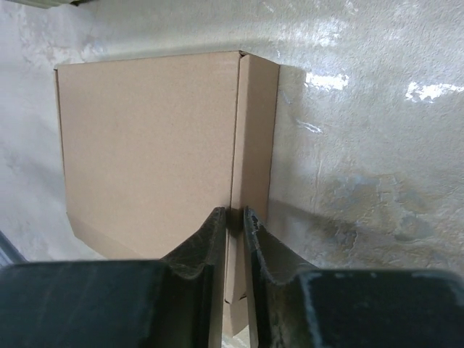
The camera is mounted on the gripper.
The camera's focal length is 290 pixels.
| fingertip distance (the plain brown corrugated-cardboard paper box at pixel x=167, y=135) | 2.3 in |
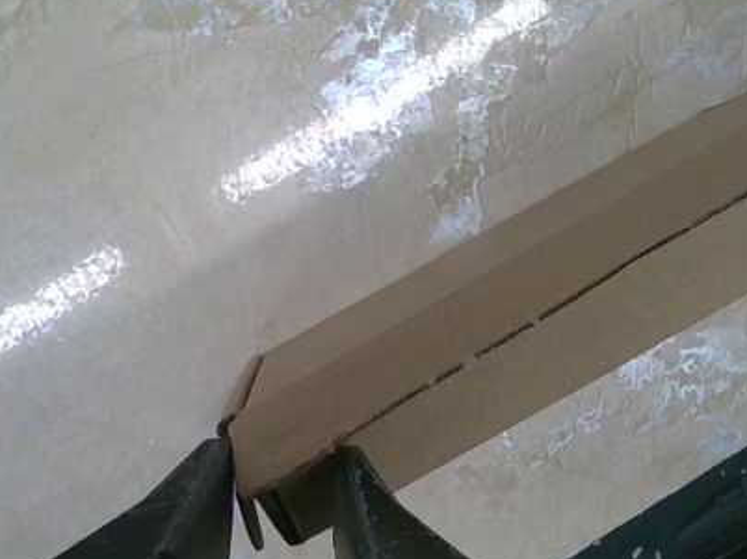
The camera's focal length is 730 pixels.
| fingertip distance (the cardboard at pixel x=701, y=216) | 3.9 in |
